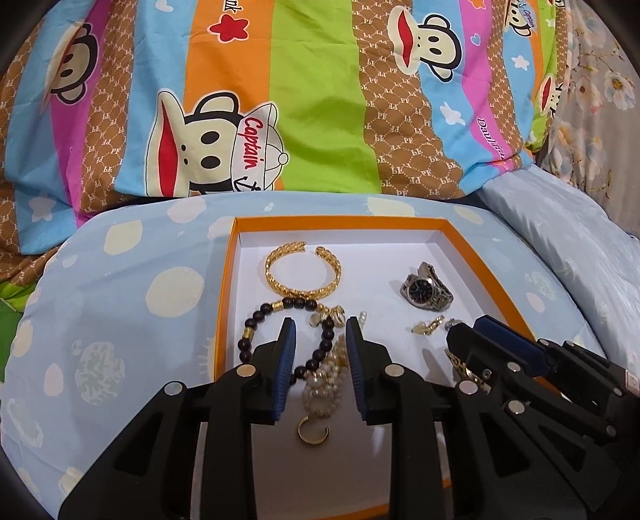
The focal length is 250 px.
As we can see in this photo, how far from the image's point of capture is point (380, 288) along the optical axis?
193mm

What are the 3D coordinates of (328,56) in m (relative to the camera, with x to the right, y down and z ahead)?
(0.014, -0.333, 0.302)

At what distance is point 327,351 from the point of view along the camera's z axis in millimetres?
144

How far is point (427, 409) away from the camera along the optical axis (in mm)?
57

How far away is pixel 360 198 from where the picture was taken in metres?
0.30

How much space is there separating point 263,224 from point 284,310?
77 millimetres

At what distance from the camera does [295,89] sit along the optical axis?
0.30m

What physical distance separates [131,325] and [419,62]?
1.984 ft

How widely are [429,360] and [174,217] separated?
0.27 m

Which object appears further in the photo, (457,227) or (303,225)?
(457,227)

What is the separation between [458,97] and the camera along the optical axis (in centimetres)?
38.8

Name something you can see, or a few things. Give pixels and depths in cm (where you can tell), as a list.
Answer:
- silver watch (426, 288): 17.7 cm
- gold hoop (312, 433)
- light blue pillow (560, 239)
- orange box (340, 218): 21.3 cm
- pearl bracelet (324, 384)
- striped cartoon-print duvet (320, 100): 31.4 cm

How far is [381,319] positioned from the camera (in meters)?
0.17

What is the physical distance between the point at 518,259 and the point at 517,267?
2.1 centimetres

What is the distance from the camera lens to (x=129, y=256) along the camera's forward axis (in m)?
0.18

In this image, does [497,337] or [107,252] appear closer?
[497,337]

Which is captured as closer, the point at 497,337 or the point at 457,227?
the point at 497,337

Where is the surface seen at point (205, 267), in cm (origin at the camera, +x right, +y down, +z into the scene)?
(-9.5, 0.6, 18.9)
